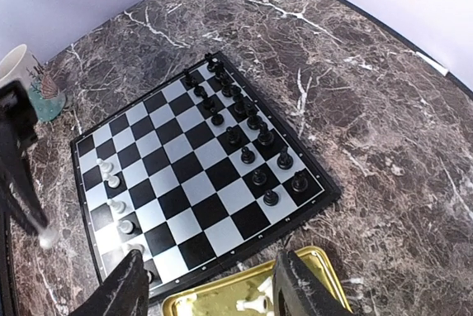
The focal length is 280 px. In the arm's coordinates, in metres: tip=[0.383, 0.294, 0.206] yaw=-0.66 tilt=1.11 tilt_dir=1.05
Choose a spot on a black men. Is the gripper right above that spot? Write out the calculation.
Black men: at (232, 136)
Going straight down, the gripper lands at: (262, 286)
Offset right in the image: about -0.021 m
Offset up in the image: about 0.167 m
Image right, in the arm's axes = (cos(yaw), sin(yaw)) = (cos(-0.66), sin(-0.66)) = (0.790, -0.613)
Image up, in the arm's axes = (-sin(yaw), cos(yaw)) = (0.613, 0.790)
Move = offset right * image right + offset up * image up = -0.021 * (0.790, -0.613) + 0.167 * (0.613, 0.790) = (0.086, 0.145) m
New position = tip + move = (0.383, 0.294) + (0.086, 0.145) = (0.469, 0.439) m
Length of the move = sqrt(0.086^2 + 0.145^2) = 0.169 m
Lined up (within 0.02 m)? 0.169 >= 0.02, so no
